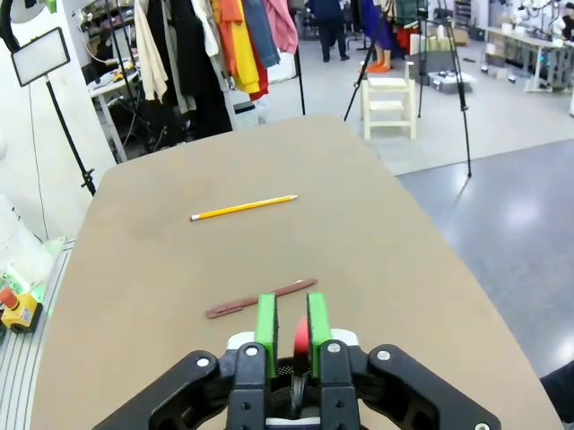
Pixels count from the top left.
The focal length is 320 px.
Q1. What is the true 3D distance from the spot at pixel (395, 95) to the spot at pixel (429, 103)? I need it in m. Digits only.
A1. 0.4

Q2. Need the farther of the red-brown pen and the spot at pixel (434, 218) from the camera.
A2. spot at pixel (434, 218)

Q3. Locate a yellow pen with one point.
A3. (241, 208)

